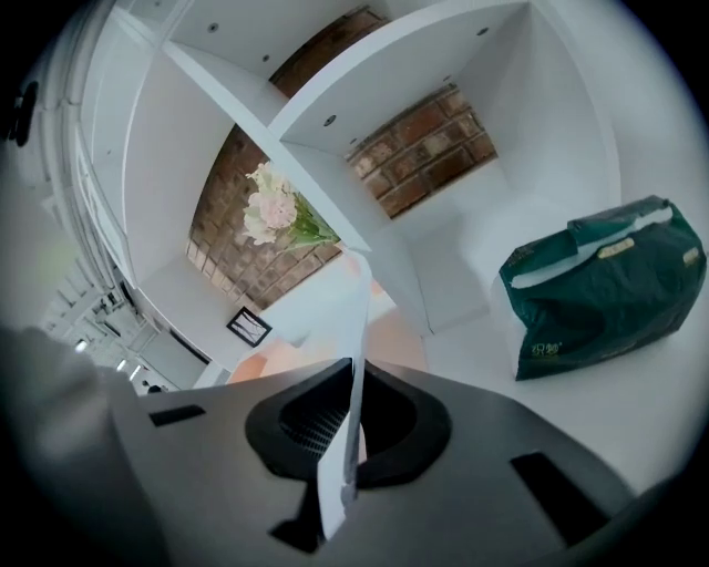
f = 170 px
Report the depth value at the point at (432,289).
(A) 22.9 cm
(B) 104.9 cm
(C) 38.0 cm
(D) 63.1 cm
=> A
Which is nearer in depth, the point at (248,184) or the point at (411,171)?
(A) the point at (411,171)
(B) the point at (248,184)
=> A
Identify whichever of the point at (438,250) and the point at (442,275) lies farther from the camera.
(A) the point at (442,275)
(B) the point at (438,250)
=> B
